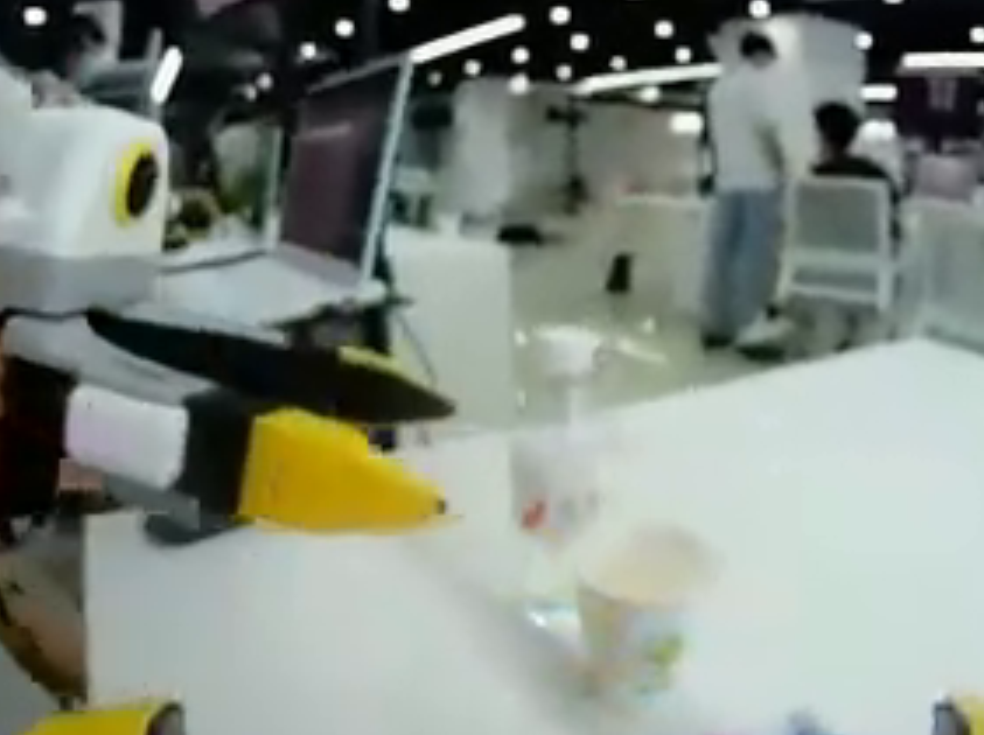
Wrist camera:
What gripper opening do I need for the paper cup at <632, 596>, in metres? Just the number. 0.054
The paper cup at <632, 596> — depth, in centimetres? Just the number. 33.2
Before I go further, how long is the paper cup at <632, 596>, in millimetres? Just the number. 91
